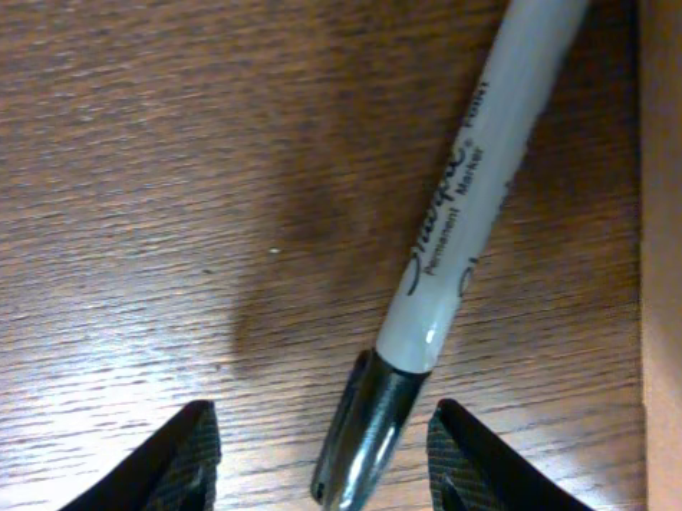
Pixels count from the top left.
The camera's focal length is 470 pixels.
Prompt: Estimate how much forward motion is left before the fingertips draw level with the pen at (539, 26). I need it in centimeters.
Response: 1.2 cm

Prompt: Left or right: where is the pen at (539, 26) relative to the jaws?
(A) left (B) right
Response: B

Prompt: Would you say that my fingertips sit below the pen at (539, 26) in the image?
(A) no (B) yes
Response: B

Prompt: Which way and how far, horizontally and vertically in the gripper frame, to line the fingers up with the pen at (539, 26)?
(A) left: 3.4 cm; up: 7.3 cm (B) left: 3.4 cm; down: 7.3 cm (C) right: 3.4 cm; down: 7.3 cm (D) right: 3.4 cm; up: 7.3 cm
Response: D

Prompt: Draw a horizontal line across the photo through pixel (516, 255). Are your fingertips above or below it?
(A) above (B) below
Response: B

